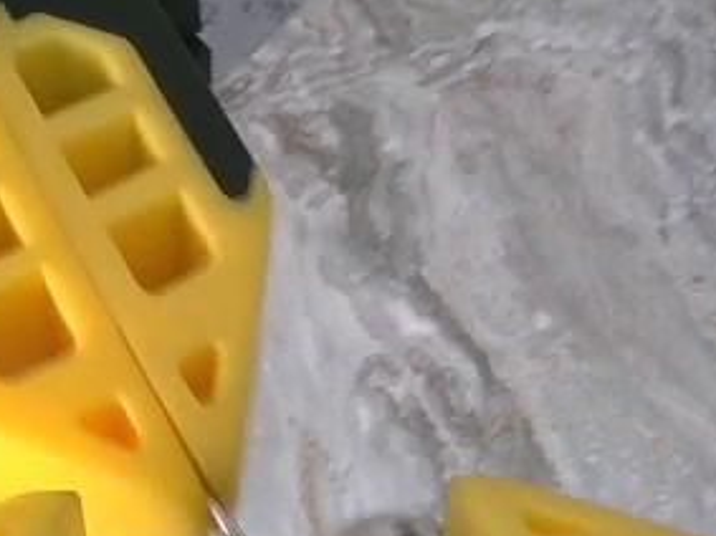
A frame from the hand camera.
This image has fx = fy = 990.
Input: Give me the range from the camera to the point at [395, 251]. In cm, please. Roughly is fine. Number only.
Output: 64
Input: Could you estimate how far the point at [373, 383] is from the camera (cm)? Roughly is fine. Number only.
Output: 60
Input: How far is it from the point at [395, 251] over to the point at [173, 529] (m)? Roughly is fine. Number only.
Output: 0.53
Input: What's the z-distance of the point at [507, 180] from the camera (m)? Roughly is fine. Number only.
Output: 0.63
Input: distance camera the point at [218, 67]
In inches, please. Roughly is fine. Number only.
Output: 34
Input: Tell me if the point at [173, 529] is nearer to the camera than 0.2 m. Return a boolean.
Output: True
